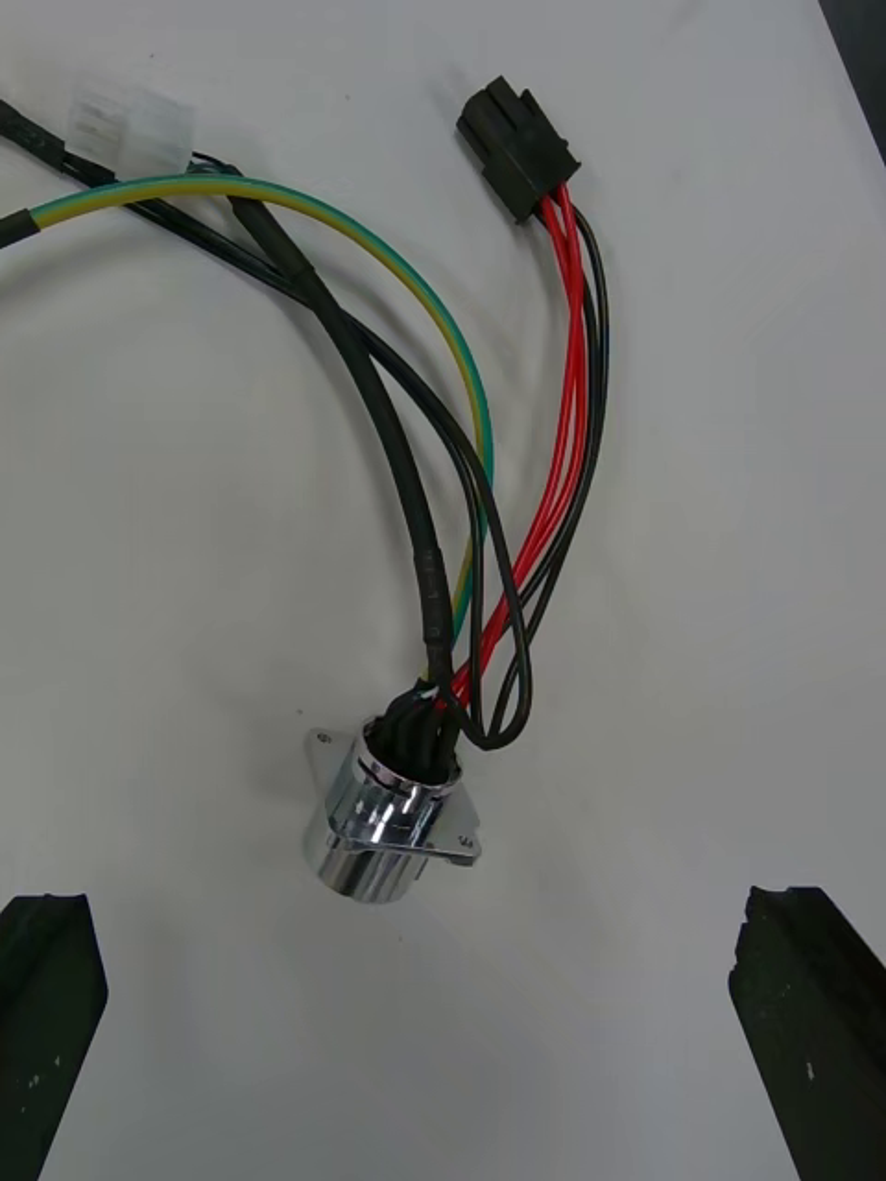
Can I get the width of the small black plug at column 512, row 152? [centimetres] 1.7
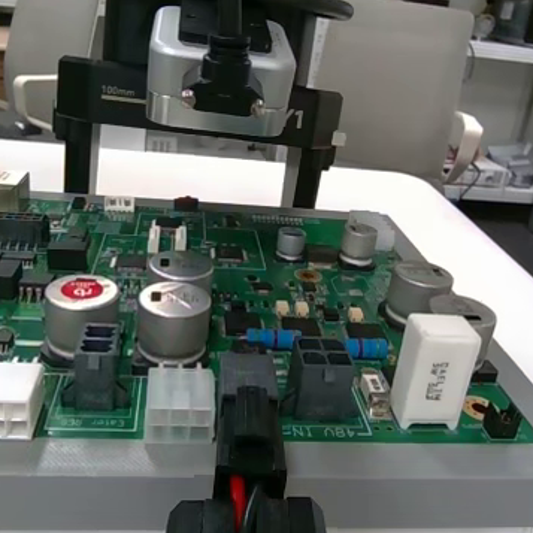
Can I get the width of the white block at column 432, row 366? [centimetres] 1.6
